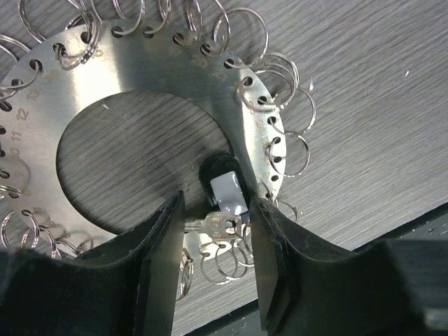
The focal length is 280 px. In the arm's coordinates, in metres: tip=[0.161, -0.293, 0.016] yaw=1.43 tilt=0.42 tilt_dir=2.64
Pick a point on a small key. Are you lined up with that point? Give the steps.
Small key: pixel (221, 225)
Going straight down, the gripper lands at: (218, 203)
Gap right in the image ~ 0.000 m
Gap up in the image ~ -0.009 m
Image right, in the arm's axes = (cos(yaw), sin(yaw)) = (cos(1.43), sin(1.43)) = (0.140, 0.990)
Image up, in the arm's axes = (-sin(yaw), cos(yaw)) = (-0.990, 0.140)
Move = gap right * image right + gap up * image up = 0.000 * (0.140, 0.990) + (-0.009) * (-0.990, 0.140) = (0.009, -0.001) m
Goal = tip + move = (0.161, -0.293) + (0.009, -0.001) = (0.170, -0.294) m
Distance to move = sqrt(0.009**2 + (-0.001)**2) = 0.009 m
Lined up (within 0.02 m)? 0.009 < 0.02, so yes
